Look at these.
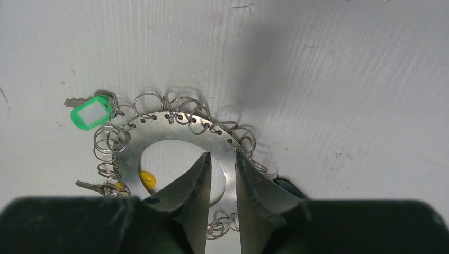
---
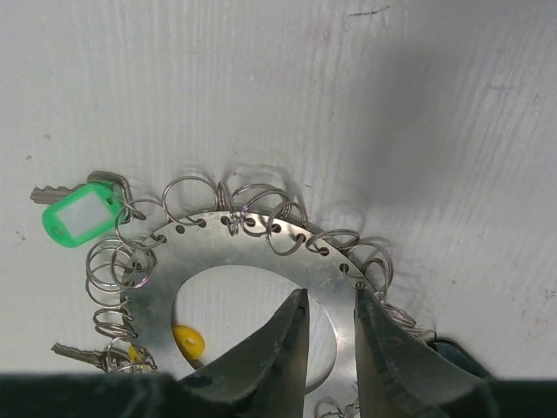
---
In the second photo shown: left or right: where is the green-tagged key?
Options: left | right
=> left
